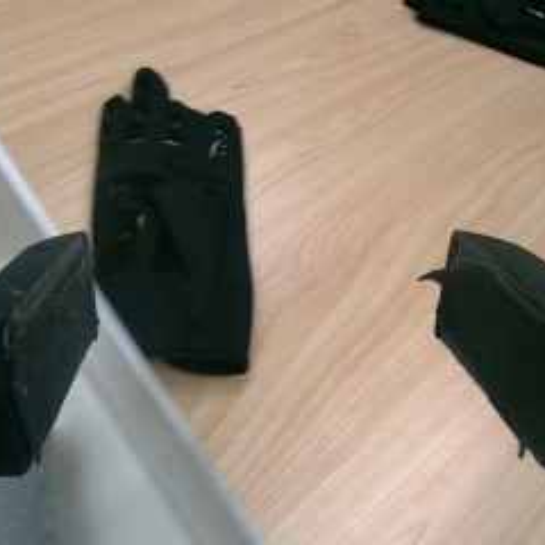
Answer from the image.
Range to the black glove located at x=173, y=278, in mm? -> 278
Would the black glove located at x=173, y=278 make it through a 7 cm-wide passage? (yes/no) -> no
